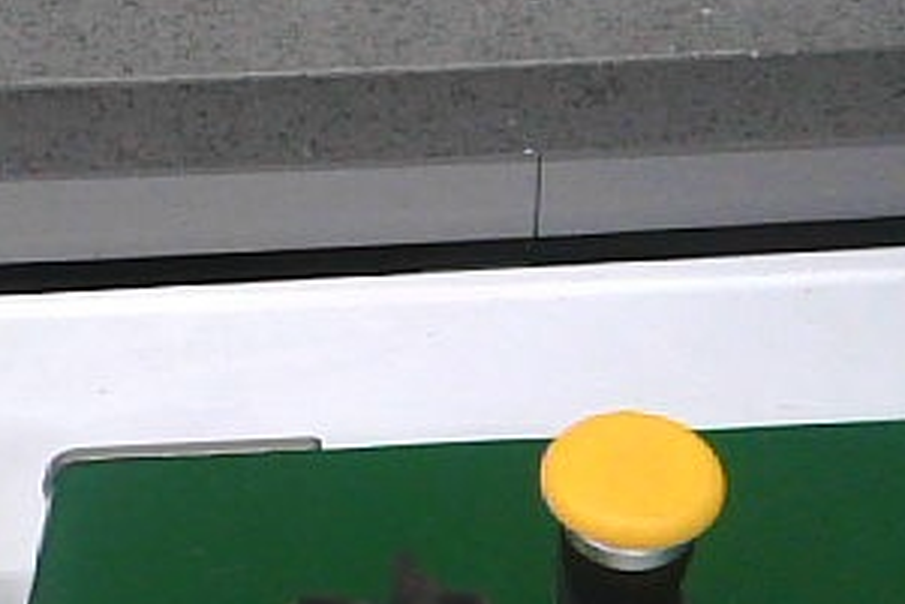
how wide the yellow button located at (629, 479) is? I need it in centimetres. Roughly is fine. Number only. 4
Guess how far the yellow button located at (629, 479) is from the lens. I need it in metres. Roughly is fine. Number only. 0.32
